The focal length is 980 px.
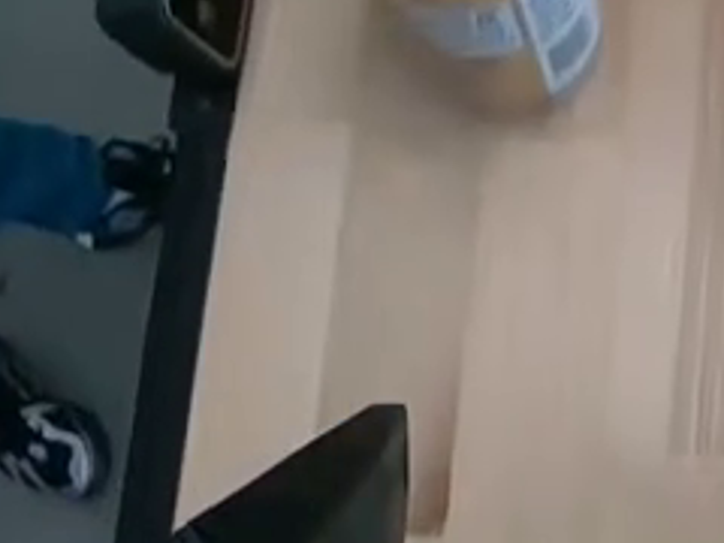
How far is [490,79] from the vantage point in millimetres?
292

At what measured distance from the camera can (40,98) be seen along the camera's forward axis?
139.8 centimetres

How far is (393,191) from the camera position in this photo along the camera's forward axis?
33.3 cm

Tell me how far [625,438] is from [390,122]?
13.3cm

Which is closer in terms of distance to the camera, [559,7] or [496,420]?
[559,7]

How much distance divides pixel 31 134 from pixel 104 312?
260 millimetres

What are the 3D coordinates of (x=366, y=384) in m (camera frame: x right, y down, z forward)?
(0.003, 0.037, 0.322)

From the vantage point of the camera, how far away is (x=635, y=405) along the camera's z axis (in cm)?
29.3

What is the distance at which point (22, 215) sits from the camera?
3.826ft

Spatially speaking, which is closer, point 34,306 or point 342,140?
point 342,140

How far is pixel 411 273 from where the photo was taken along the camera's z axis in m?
0.325

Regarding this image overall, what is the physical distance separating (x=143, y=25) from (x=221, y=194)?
6.2cm

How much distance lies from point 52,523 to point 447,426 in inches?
41.50

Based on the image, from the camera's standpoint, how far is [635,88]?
0.314 m

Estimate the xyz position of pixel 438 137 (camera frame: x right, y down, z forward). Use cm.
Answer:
(2.7, -4.5, 33.2)

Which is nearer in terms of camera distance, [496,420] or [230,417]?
[496,420]

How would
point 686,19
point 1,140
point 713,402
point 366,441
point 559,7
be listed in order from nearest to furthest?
1. point 366,441
2. point 559,7
3. point 713,402
4. point 686,19
5. point 1,140

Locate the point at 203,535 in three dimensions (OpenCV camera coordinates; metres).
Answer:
(-0.011, 0.020, 0.075)

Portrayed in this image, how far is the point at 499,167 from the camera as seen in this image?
0.323m

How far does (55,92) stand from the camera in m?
1.394

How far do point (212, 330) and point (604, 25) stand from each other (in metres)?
0.168

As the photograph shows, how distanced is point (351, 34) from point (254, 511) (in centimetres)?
29.0

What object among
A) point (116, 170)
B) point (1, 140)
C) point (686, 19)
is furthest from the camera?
point (116, 170)
